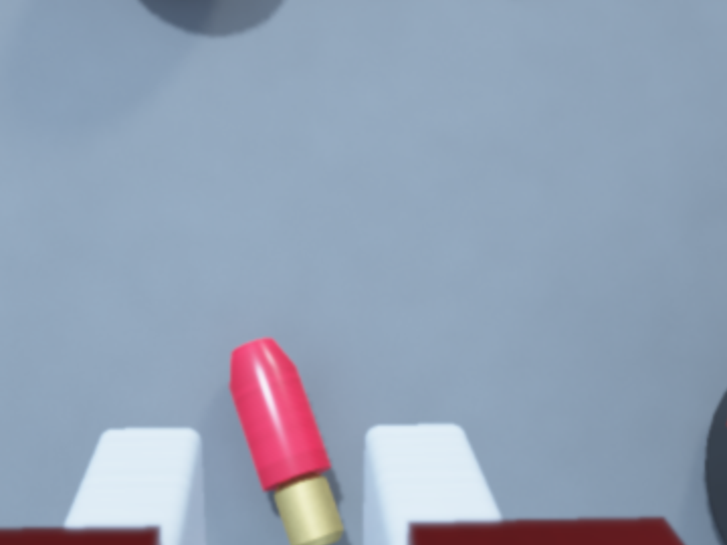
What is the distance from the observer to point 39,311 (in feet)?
0.639

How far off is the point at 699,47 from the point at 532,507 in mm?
127

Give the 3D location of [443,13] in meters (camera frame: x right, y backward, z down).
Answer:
(0.020, -0.236, -0.065)

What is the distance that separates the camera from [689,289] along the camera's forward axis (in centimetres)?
21.8

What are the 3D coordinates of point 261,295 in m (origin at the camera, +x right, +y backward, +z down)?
(-0.023, -0.203, 0.005)

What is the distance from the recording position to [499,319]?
0.686 feet

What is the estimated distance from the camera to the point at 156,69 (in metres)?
0.219

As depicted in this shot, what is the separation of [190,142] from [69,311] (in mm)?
49

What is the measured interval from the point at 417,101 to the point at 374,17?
0.026 metres

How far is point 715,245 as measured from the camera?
223mm

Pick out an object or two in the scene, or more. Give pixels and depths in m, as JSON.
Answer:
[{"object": "plug", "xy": [285, 443], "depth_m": 0.178}]

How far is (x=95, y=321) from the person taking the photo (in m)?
0.196

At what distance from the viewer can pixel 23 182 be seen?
20.5 cm

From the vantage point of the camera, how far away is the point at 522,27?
0.238m
